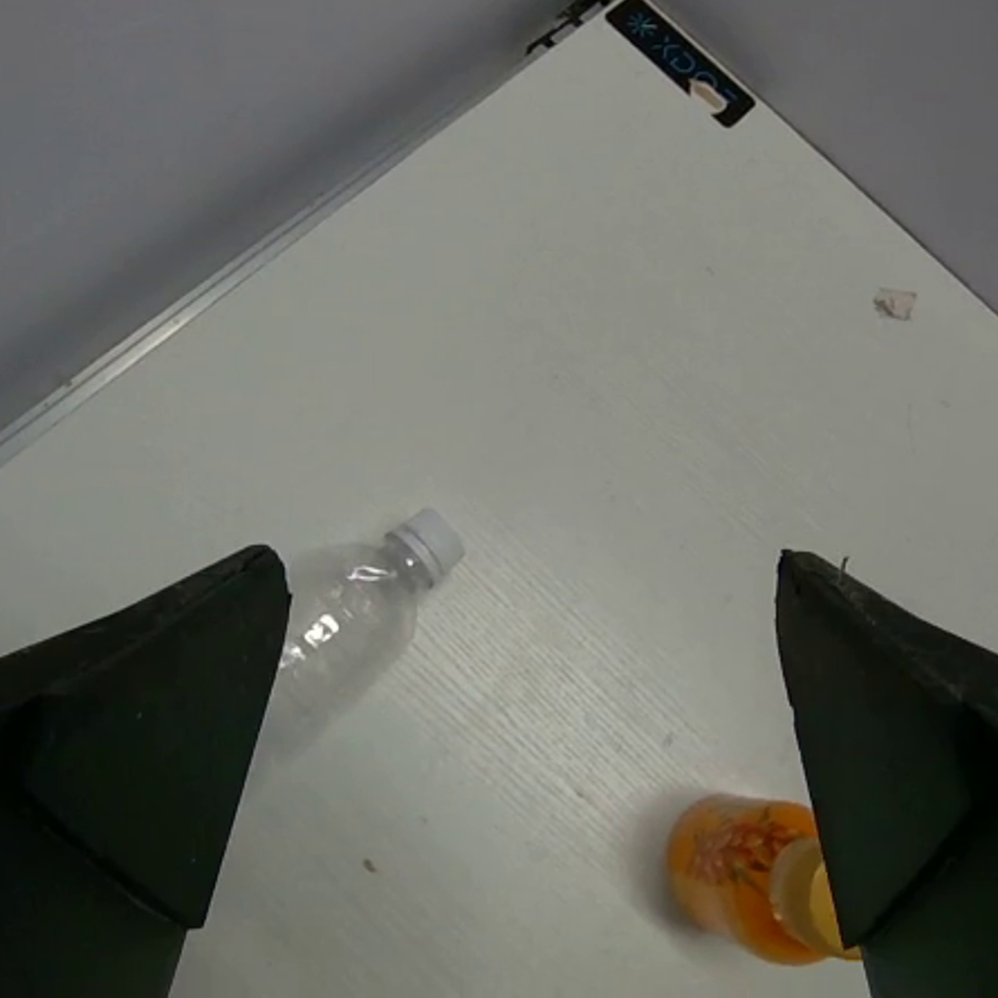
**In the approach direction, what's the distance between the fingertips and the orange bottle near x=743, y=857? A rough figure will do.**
The orange bottle near x=743, y=857: 2 centimetres.

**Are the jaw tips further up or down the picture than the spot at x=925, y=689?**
The jaw tips are further up in the picture.

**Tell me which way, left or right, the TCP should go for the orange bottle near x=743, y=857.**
right

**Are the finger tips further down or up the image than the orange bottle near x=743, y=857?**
In the image, the finger tips appear further up.

